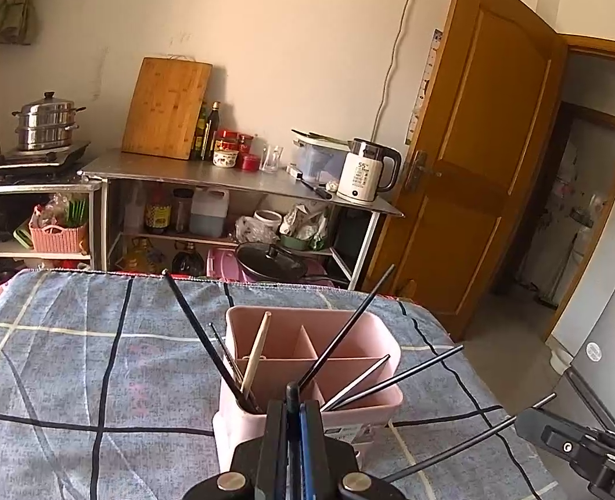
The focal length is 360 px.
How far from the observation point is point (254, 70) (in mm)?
1456

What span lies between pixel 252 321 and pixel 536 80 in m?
1.878

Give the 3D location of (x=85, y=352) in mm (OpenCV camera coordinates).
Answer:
(-275, 115, 365)

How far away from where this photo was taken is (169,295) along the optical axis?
52.4 centimetres

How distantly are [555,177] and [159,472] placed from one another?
3.621m

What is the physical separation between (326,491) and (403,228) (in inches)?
61.70

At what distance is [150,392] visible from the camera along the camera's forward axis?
1.112 feet

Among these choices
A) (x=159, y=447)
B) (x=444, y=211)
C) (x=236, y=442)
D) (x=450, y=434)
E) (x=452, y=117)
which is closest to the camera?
(x=236, y=442)

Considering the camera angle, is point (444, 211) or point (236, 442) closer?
point (236, 442)

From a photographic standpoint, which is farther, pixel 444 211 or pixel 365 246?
pixel 444 211

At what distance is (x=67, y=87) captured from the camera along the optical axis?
4.001 ft

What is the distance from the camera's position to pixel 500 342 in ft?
7.423

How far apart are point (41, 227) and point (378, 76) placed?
1593 millimetres

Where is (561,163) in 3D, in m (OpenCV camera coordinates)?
(2.433, -0.972, 2.757)

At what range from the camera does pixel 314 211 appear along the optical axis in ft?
5.335

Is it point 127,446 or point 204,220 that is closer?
point 127,446

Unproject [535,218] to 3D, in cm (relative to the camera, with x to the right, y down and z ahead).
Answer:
(213.7, -39.8, 288.7)

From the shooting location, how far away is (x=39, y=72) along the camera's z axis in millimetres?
1129

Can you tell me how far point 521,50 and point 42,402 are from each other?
2.023 m

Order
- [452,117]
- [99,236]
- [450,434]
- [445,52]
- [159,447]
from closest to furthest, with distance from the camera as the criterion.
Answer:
[159,447]
[450,434]
[99,236]
[445,52]
[452,117]

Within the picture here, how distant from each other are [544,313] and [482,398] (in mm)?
3460

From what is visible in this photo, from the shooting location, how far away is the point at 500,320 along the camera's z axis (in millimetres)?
2591

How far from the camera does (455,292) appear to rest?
72.41 inches
